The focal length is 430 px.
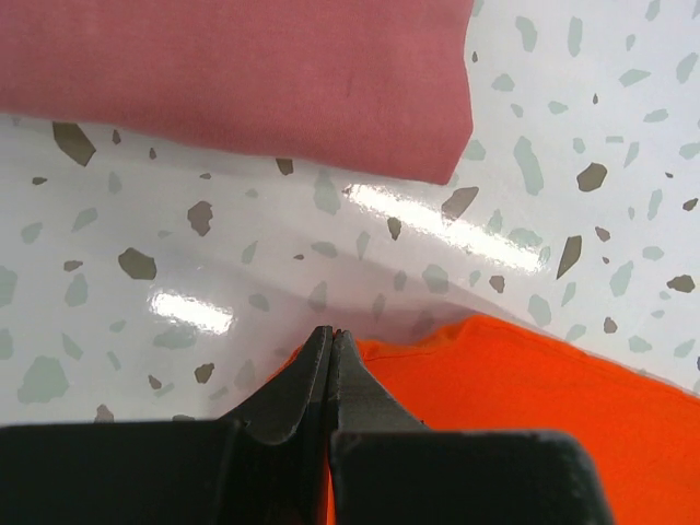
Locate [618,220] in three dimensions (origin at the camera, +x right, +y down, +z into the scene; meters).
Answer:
(0.150, -0.026, 0.243)

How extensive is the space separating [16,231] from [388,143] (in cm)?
18.0

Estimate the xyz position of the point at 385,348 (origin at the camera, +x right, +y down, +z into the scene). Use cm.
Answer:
(1.6, 4.5, 23.3)

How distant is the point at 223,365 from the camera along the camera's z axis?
0.734 ft

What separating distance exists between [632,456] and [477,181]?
0.204 meters

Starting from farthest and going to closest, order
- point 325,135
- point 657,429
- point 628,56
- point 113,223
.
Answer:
point 657,429 > point 628,56 > point 113,223 > point 325,135

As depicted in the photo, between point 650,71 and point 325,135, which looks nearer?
point 325,135

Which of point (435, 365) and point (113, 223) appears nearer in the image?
point (113, 223)

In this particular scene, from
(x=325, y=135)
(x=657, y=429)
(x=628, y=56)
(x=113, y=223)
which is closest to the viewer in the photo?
(x=325, y=135)

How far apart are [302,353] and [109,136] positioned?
6.18 inches

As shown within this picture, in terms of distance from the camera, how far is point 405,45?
0.461 ft

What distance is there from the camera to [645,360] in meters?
0.260

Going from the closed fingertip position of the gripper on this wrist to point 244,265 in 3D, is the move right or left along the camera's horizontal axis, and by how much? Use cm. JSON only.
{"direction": "left", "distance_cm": 4.9}

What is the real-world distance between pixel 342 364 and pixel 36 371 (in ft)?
0.626

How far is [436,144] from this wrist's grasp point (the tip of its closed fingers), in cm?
8.1

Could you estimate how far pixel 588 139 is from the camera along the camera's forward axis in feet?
0.763

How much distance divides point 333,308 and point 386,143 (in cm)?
10.2

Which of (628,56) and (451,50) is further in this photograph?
(628,56)

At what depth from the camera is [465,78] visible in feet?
0.525

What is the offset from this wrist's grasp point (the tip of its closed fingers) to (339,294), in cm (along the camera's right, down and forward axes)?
(-0.1, -0.9, 7.8)

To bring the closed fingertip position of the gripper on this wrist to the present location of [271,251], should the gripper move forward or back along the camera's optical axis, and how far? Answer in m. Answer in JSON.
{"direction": "forward", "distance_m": 0.070}

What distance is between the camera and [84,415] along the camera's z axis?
21.7 centimetres

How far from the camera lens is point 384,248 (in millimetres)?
226

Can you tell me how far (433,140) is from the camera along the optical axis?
16.0cm

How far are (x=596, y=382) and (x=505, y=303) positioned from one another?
0.261ft

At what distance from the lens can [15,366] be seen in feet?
0.685

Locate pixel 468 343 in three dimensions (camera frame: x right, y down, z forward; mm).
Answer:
(62, 44, 238)
